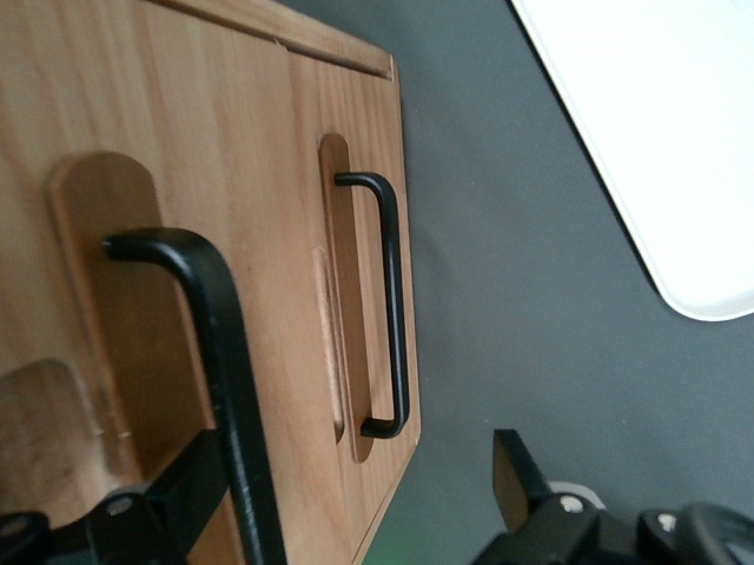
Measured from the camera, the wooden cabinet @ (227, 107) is 7 in away.
